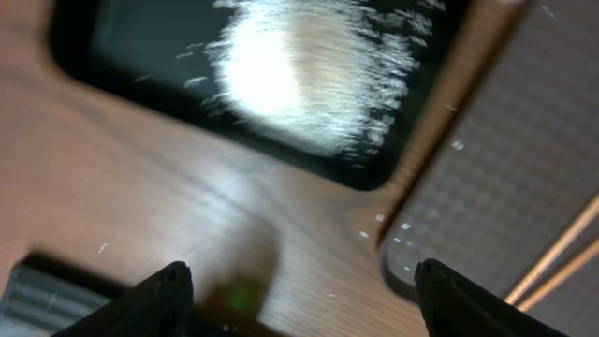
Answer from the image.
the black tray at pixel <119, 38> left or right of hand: Left
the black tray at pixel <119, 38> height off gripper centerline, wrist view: Up 6.0 cm
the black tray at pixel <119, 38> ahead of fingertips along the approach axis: 19.3 cm
